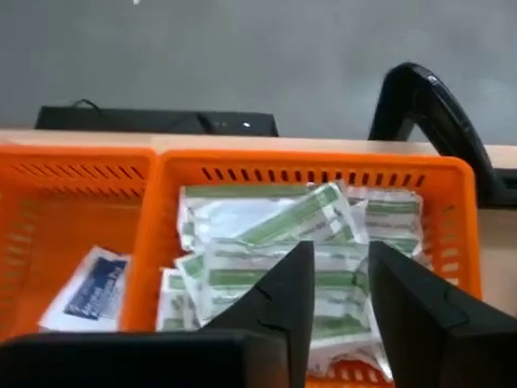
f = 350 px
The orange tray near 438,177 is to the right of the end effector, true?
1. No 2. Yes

2

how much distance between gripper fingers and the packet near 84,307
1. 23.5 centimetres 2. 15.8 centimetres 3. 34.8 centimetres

2

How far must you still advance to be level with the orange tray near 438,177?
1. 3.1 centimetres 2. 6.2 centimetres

2

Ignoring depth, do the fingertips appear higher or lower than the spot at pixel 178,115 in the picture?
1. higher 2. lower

2

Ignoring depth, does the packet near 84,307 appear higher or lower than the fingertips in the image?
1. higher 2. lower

2

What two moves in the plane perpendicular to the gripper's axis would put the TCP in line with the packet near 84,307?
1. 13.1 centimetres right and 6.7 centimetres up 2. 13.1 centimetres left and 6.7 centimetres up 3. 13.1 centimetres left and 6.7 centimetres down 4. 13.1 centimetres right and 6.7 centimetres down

3

